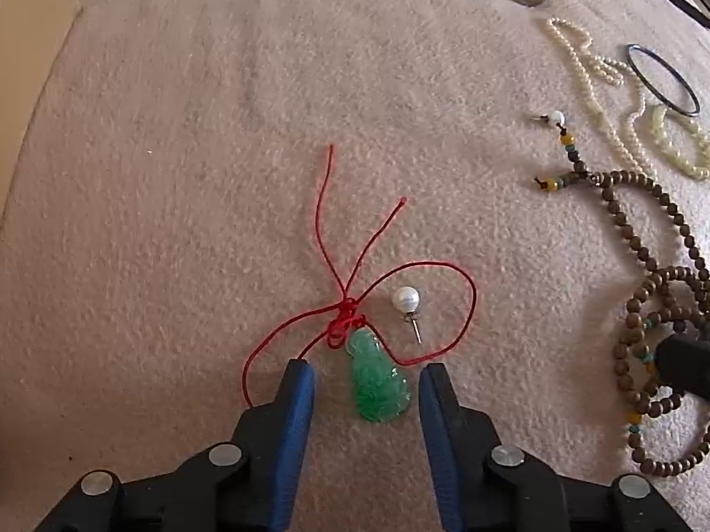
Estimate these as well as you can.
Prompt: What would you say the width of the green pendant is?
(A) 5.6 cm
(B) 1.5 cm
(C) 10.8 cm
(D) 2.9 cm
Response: (B) 1.5 cm

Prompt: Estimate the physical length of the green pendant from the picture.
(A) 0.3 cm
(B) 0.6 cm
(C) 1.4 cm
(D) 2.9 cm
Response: (D) 2.9 cm

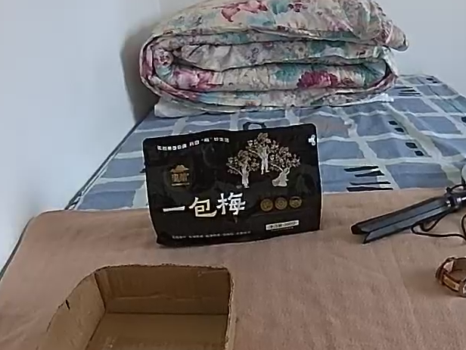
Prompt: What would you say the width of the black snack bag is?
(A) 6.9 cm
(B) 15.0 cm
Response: (B) 15.0 cm

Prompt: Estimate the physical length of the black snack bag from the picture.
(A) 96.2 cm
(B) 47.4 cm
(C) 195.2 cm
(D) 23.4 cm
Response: (D) 23.4 cm

